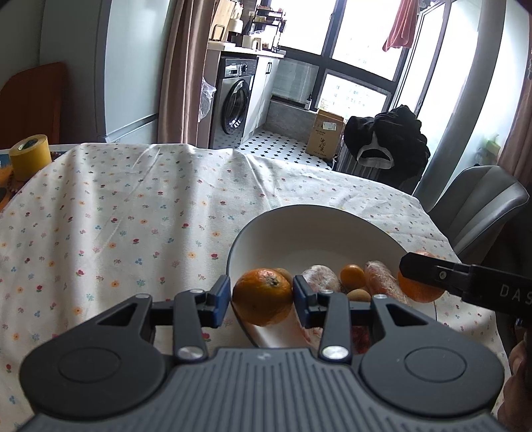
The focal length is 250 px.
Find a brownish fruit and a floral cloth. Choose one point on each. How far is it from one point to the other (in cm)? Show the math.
Brownish fruit: at (261, 293), depth ≈ 12.5 cm
Floral cloth: at (109, 224), depth ≈ 24.0 cm
Offset in the image plane ≈ 17.4 cm
Depth offset = 24.0 - 12.5 = 11.5 cm
Straight-line distance = √(offset in the image plane² + depth offset²) = √(17.4² + 11.5²) = 20.9 cm
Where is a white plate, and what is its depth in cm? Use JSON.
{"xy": [291, 237], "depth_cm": 25.7}
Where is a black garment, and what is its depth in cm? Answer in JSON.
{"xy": [396, 128], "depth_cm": 96.6}
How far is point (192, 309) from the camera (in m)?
0.083
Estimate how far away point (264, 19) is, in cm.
197.0
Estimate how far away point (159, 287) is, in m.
0.200
